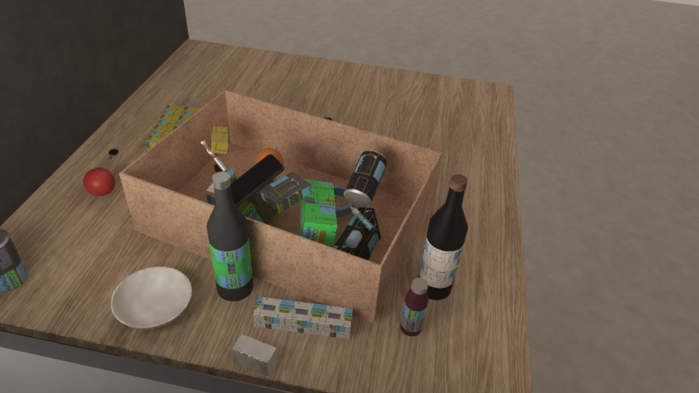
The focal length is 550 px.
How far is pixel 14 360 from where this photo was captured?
67.2cm

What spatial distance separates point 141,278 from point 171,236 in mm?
128

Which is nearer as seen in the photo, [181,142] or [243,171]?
[181,142]

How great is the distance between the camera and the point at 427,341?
1087mm

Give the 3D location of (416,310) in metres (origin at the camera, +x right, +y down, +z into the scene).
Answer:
(0.128, 0.217, 1.040)

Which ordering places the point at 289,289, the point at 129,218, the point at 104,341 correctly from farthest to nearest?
the point at 129,218 > the point at 289,289 > the point at 104,341

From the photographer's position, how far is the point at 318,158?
4.761 ft

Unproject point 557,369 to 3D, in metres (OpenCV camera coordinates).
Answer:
(0.752, 0.628, 1.983)

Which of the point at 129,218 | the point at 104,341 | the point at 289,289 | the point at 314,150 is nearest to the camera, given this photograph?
the point at 104,341

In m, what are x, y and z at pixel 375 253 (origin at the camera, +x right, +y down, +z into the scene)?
(0.060, 0.130, 1.259)

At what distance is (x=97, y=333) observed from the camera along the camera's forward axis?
1062 mm

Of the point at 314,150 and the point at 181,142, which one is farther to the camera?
the point at 314,150

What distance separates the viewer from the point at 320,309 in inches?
42.56

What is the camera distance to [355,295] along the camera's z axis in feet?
3.56

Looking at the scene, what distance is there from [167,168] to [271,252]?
0.39 m

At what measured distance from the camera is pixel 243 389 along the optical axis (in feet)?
2.07

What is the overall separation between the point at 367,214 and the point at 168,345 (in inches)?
19.18

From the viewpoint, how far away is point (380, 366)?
1.04m

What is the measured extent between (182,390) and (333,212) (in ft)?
1.87

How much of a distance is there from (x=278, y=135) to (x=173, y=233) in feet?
1.31

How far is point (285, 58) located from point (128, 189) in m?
0.95

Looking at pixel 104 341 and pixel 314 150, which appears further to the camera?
pixel 314 150

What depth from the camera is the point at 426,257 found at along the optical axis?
111.3cm
